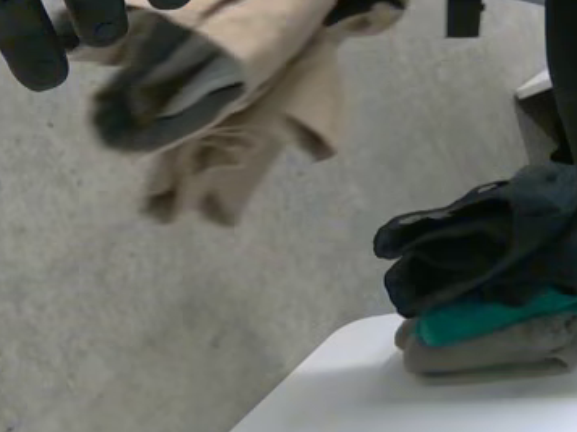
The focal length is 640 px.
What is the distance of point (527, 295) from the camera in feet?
1.909

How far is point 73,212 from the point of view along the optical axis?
746mm

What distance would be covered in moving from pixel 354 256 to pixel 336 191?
4.54 inches

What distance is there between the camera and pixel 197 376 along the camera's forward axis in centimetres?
81.4

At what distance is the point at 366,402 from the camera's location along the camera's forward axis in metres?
0.715

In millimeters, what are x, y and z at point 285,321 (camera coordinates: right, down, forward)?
(-5, 156, 942)

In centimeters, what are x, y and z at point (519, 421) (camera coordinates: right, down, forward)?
(20.0, 17.8, 54.6)

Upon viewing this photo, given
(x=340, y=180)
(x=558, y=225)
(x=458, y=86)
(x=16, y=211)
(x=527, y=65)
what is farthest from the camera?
(x=527, y=65)

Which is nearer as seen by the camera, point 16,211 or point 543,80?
point 16,211

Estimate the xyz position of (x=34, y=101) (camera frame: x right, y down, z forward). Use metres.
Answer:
(-0.298, -0.135, 0.744)

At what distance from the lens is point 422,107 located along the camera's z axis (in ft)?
4.484

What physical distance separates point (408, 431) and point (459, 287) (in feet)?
0.490

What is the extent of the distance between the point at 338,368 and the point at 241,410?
14.2 centimetres

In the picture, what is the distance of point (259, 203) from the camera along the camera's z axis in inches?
37.74

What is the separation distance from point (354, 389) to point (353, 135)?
21.24 inches

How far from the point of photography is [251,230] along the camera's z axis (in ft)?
3.071

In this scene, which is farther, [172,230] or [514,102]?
[514,102]

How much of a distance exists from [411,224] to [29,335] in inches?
16.50

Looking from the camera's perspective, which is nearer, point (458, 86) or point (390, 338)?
point (390, 338)

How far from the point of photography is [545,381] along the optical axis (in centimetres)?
58.5

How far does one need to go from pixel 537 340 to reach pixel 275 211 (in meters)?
0.488

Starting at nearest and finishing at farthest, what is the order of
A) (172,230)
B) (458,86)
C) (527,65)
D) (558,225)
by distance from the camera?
(558,225)
(172,230)
(458,86)
(527,65)

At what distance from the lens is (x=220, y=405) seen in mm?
827
